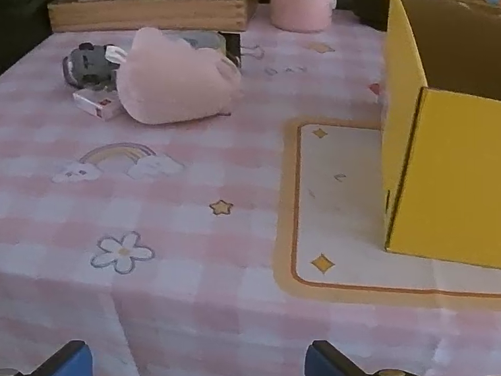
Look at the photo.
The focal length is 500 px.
If someone blew on the yellow cardboard box @ x=490, y=177 from the side facing the middle of the photo, which way would it drift in the image, right or left?
right

With the gripper at the image centre, which of its sides is less likely to bump the pink plush toy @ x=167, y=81, left or right?
right

If I push the pink plush toy from its right side, will it move away from the centre or toward the centre of the photo?
away from the centre

Seen through the front of a slide of this image, which side holds the yellow cardboard box @ x=490, y=177, right or left?
right

